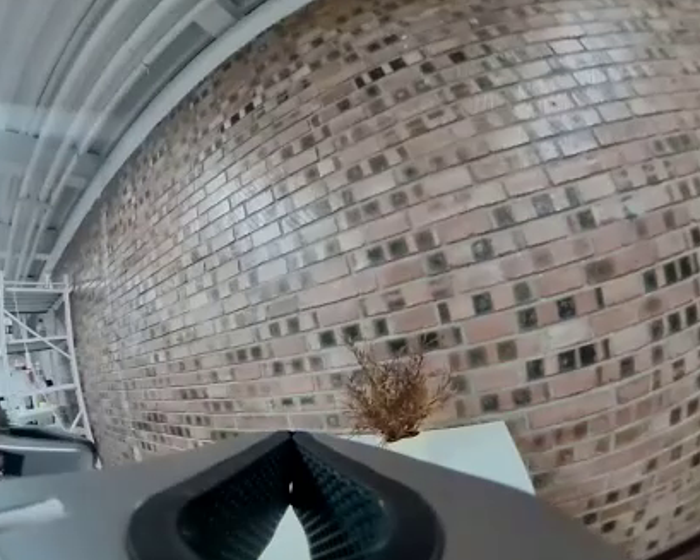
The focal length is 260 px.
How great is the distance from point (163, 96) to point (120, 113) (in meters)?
0.487

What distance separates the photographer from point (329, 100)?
0.757 meters

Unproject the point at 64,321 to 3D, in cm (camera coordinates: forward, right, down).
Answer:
(151.8, -266.5, 32.5)

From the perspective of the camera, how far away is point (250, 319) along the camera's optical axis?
0.797m

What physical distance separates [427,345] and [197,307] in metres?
0.819

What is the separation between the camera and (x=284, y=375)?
0.744 m

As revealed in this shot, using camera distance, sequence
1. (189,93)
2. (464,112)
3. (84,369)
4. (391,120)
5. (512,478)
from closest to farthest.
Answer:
(512,478)
(464,112)
(391,120)
(189,93)
(84,369)

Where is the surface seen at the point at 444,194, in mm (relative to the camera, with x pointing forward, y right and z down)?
(642, 237, -213)

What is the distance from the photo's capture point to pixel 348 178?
28.45 inches

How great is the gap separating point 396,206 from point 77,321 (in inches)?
95.82

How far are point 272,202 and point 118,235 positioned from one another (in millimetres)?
1143

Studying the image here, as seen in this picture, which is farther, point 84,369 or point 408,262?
point 84,369

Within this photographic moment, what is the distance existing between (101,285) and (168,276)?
839mm

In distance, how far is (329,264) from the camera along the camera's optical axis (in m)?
0.724

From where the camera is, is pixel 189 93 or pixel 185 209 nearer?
pixel 185 209

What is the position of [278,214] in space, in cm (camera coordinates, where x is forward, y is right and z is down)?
(78.7, -22.1, -20.9)

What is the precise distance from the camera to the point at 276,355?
0.757 m

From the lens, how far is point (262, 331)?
779 mm

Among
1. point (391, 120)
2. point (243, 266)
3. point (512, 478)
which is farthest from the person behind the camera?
point (243, 266)

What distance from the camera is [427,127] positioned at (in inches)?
26.04

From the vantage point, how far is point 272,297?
30.46 inches

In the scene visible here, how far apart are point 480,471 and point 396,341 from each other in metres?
0.347

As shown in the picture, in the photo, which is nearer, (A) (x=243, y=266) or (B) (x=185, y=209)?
(A) (x=243, y=266)
